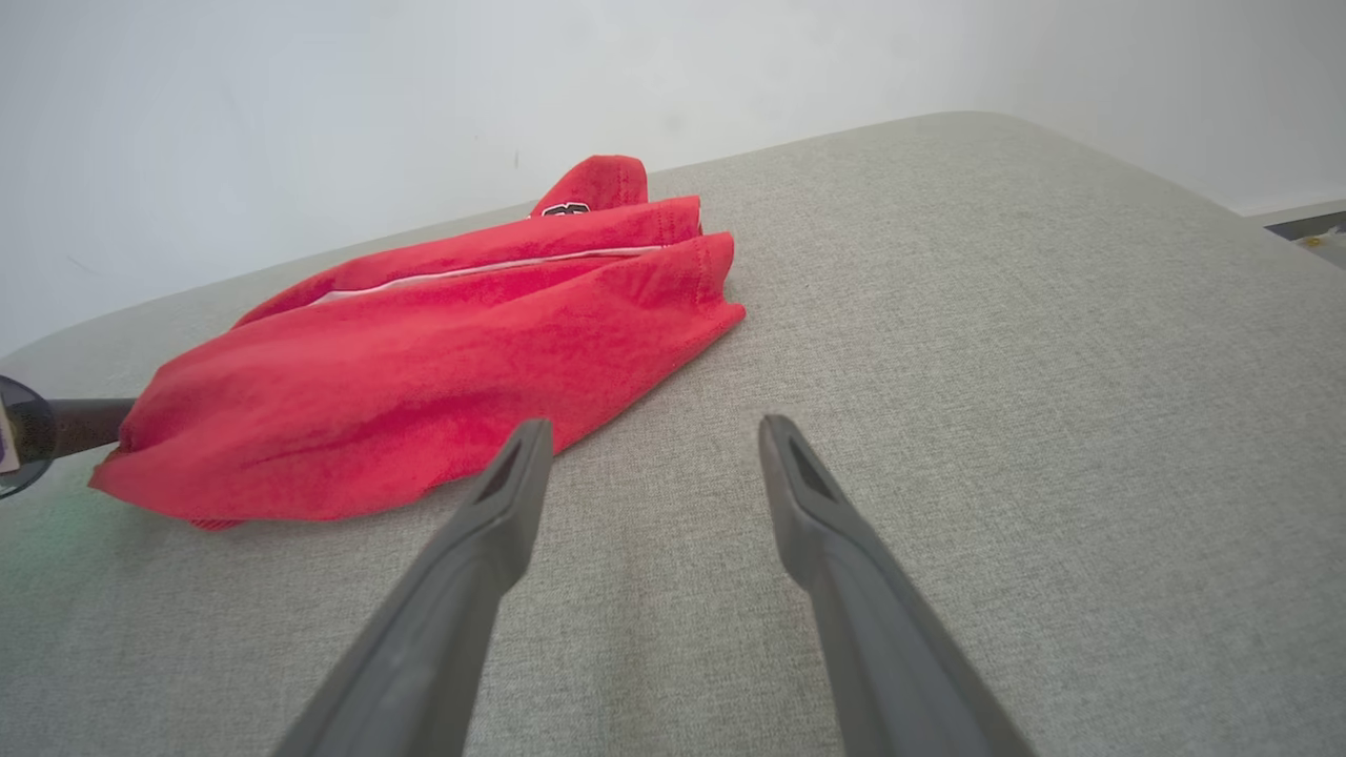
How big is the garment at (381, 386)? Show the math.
Actual span ≈ 26.8 cm
Endpoints: (117, 499), (732, 238)
Span in pixels = √((732 − 117)² + (499 − 238)²) = 668 px
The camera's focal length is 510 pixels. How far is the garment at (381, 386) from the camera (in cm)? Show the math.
Distance = focal length × actual span ÷ span in pixels = 510 × 26.8 ÷ 668 = 20.5 cm
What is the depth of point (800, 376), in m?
0.21
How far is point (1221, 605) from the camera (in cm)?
13.8
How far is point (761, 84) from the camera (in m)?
0.55
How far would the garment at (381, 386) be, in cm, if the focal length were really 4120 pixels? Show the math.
Distance = focal length × actual span ÷ span in pixels = 4120 × 26.8 ÷ 668 = 165.3 cm
